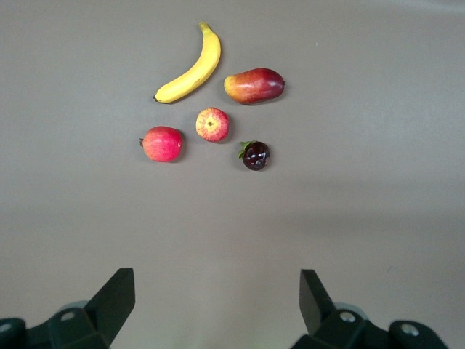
Say whether the dark fruit at pixel (x=254, y=154) is left of the gripper.
no
Say whether the small round red-yellow apple at pixel (x=212, y=123) is left of the gripper.
yes
What depth does the camera see the small round red-yellow apple at pixel (x=212, y=123) at? Use a full sentence.
In this image, the depth of the small round red-yellow apple at pixel (x=212, y=123) is roughly 0.564 metres.
In the gripper's frame of reference, is the dark fruit at pixel (x=254, y=154) up or down from the jaws' axis, and how much? Use a full sentence.
Viewed through the wrist-mounted camera, the dark fruit at pixel (x=254, y=154) is displaced vertically from the gripper's boresight by 0.073 metres up.
Along the direction of approach, how far does the dark fruit at pixel (x=254, y=154) lie ahead of the tips? Use a full sentence.
Ignoring sideways offset, the dark fruit at pixel (x=254, y=154) is ahead of the fingertips along the tool axis by 0.420 metres.
